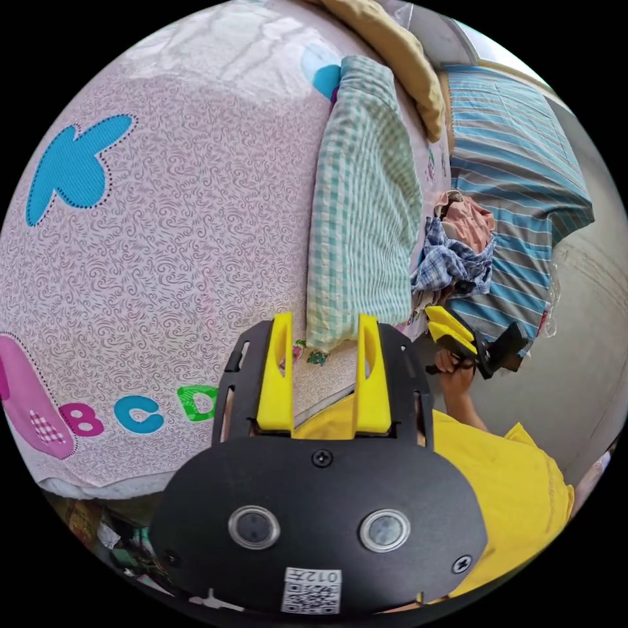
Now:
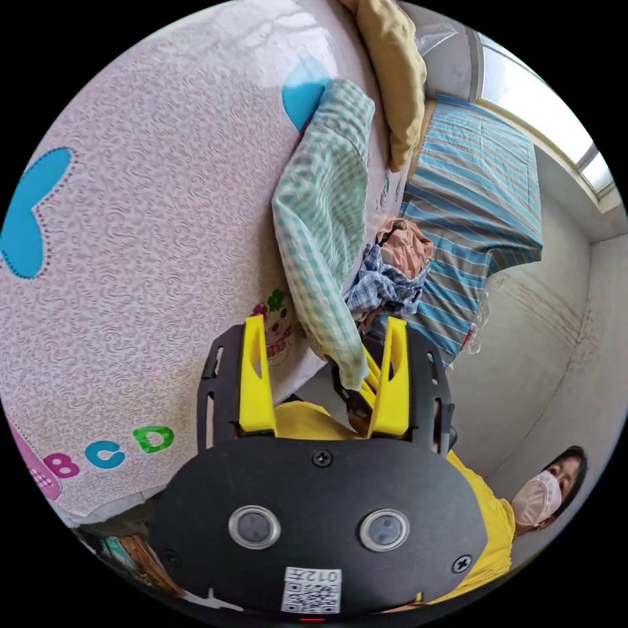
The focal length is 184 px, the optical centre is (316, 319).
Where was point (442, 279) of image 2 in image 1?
[510, 254]
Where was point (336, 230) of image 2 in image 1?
[394, 191]
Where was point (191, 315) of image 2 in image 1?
[253, 257]
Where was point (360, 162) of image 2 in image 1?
[396, 117]
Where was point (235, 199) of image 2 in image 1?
[287, 152]
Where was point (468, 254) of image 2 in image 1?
[529, 222]
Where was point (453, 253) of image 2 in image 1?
[514, 224]
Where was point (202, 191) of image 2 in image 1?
[255, 143]
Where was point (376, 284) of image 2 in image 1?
[444, 258]
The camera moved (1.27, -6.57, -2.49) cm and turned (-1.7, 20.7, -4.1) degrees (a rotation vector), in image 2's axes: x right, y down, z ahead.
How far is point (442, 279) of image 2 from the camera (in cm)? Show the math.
In image 1: (510, 254)
Lens distortion: too large to triangulate
Estimated depth: about 101.4 cm
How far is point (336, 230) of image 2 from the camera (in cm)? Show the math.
In image 1: (394, 191)
Lens distortion: too large to triangulate
Estimated depth: about 30.5 cm
